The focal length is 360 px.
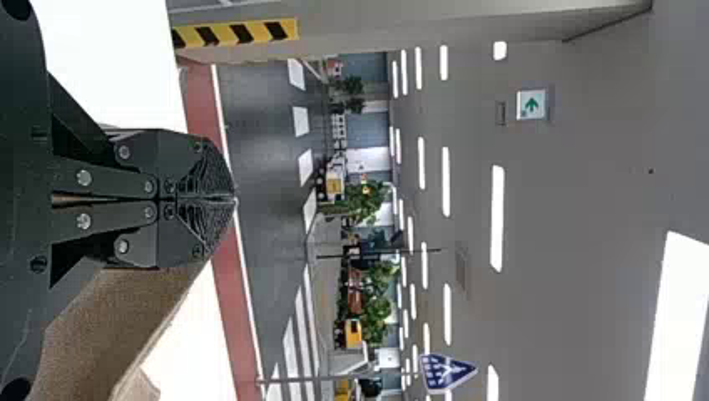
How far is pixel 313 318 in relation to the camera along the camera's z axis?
22.029 ft

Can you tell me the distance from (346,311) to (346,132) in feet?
17.86

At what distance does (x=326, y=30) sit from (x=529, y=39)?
1555 mm

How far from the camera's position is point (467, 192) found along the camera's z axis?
17.945 ft

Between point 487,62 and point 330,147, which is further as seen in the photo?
point 330,147

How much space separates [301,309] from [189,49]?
4547 millimetres

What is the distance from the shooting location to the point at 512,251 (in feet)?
12.98

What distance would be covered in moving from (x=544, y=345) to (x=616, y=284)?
1336 mm

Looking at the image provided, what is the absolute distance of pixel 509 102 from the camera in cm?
377.8

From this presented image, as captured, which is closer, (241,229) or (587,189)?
(587,189)

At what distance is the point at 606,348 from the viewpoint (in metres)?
2.49

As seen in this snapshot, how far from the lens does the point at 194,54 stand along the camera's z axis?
223.5cm

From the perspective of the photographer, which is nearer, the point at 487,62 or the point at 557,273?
the point at 557,273

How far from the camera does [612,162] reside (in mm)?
2291

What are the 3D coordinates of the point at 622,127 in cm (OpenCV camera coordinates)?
(163.1, -43.4, 218.1)

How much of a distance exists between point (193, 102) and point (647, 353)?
10.813 ft

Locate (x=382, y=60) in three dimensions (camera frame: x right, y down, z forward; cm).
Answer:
(84.7, -428.3, 1119.6)

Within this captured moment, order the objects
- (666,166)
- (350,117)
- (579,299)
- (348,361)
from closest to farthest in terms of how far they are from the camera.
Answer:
(666,166) < (579,299) < (348,361) < (350,117)

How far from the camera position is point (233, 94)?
3380mm

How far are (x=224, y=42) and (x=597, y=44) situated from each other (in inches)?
92.16

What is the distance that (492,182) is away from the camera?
438.2 centimetres

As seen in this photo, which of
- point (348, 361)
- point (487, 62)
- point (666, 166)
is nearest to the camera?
point (666, 166)

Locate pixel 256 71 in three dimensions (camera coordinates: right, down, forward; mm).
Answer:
(-1148, -1503, 4230)
